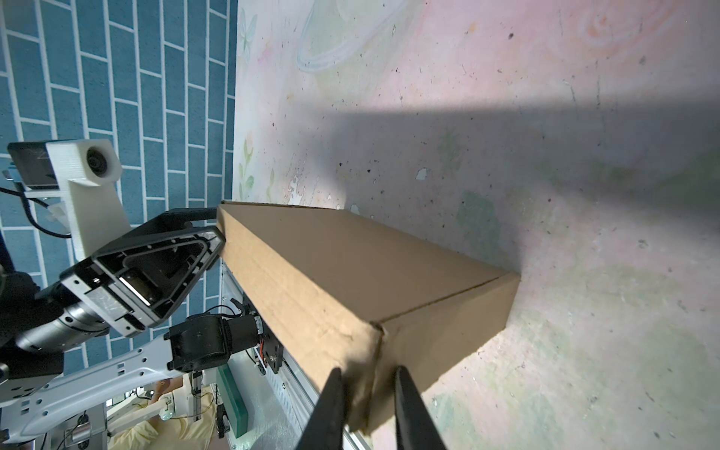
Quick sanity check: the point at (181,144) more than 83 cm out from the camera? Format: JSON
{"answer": false}

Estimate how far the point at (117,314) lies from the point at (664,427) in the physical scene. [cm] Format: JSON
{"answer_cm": 33.6}

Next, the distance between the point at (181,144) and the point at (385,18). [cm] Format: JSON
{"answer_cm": 58.1}

